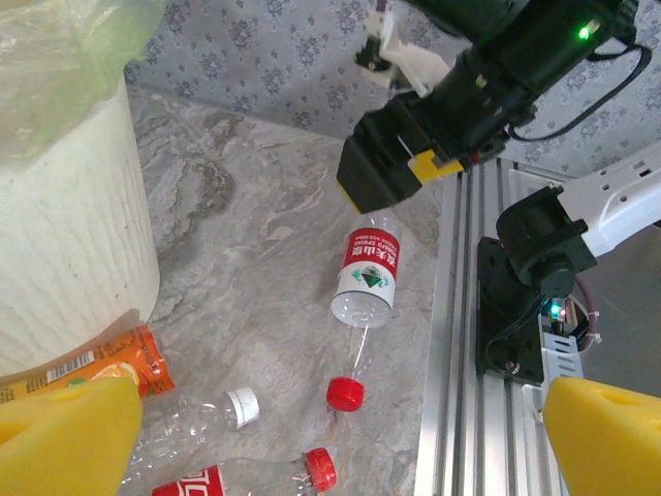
The range from the camera to pixel <445, 438> is 0.38 m.
The camera is separated from pixel <38, 30> by 0.18 m.
Pixel <118, 385> appears at a camera distance of 0.09 m.
When pixel <486, 237> and pixel <183, 61> are compared by camera distance, the farther is pixel <183, 61>.
Pixel <5, 262> sits 0.23 m from the camera.
The estimated depth of pixel <502, 54> from the camera is 0.23 m.
From pixel <486, 237> to pixel <38, 30> it is 0.51 m.
